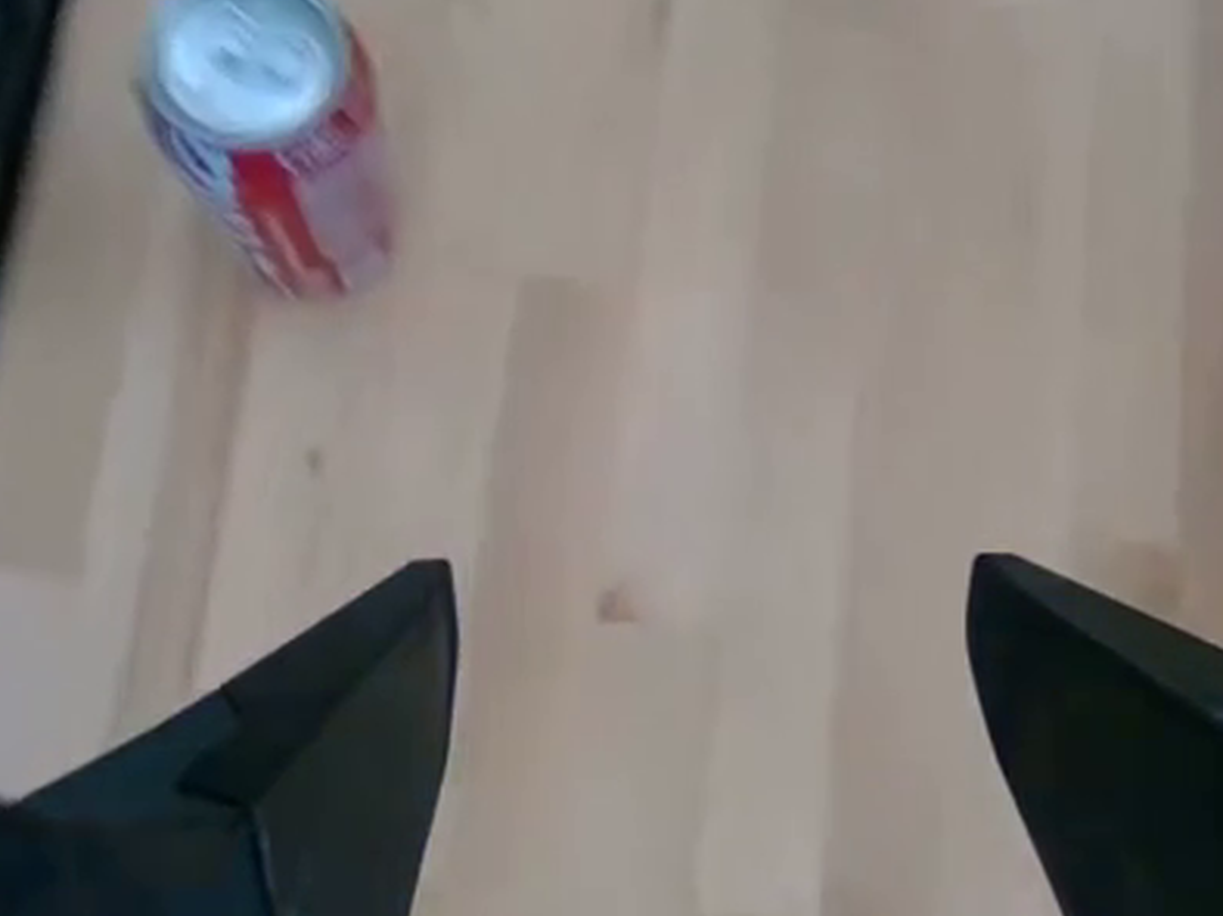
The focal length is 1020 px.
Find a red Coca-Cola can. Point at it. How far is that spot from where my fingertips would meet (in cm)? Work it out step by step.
Where the fingertips would meet: at (716, 629), depth ≈ 10.9 cm
Red Coca-Cola can: at (265, 119), depth ≈ 27.1 cm
Ahead = object depth - fingertip depth = 27.1 - 10.9 = 16.2 cm
Right of the fingertips ≈ -10.5 cm
Down from the fingertips ≈ -10.9 cm
Distance = √(ahead² + right² + down²) = √(16.2² + (-10.5)² + (-10.9)²) = 22.2 cm
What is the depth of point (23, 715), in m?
0.349
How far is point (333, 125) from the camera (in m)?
0.279
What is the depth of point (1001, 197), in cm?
43.0
